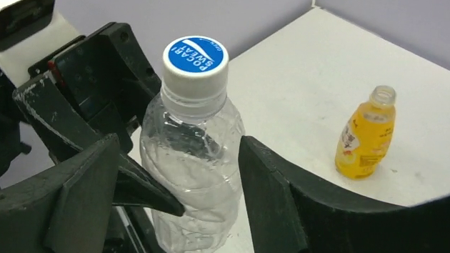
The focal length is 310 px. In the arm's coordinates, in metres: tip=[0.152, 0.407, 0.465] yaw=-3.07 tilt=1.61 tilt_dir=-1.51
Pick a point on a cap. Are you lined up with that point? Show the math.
Cap: at (196, 56)
Where the gripper would land if lowered straight down: (187, 159)
Gap right in the image: about 0.016 m
Gap up in the image: about 0.020 m
Image right, in the arm's axes = (cos(yaw), sin(yaw)) = (cos(-3.07), sin(-3.07)) = (-0.997, -0.072)
Image up, in the arm's axes = (-sin(yaw), cos(yaw)) = (0.072, -0.997)
Move = gap right * image right + gap up * image up = 0.016 * (-0.997, -0.072) + 0.020 * (0.072, -0.997) = (-0.015, -0.021) m
New position = tip + move = (0.152, 0.407) + (-0.015, -0.021) = (0.137, 0.386) m
Length of the move = sqrt((-0.015)^2 + (-0.021)^2) = 0.026 m
Lined up (within 0.02 m)? 0.026 >= 0.02, so no
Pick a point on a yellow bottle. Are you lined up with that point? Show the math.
Yellow bottle: at (366, 136)
Where the gripper would land if lowered straight down: (187, 159)
Gap right in the image: about 0.209 m
Gap up in the image: about 0.186 m
Image right, in the arm's axes = (cos(yaw), sin(yaw)) = (cos(-3.07), sin(-3.07)) = (-0.997, -0.072)
Image up, in the arm's axes = (-sin(yaw), cos(yaw)) = (0.072, -0.997)
Move = gap right * image right + gap up * image up = 0.209 * (-0.997, -0.072) + 0.186 * (0.072, -0.997) = (-0.195, -0.200) m
New position = tip + move = (0.152, 0.407) + (-0.195, -0.200) = (-0.043, 0.207) m
Length of the move = sqrt((-0.195)^2 + (-0.200)^2) = 0.279 m
Lined up (within 0.02 m)? 0.279 >= 0.02, so no
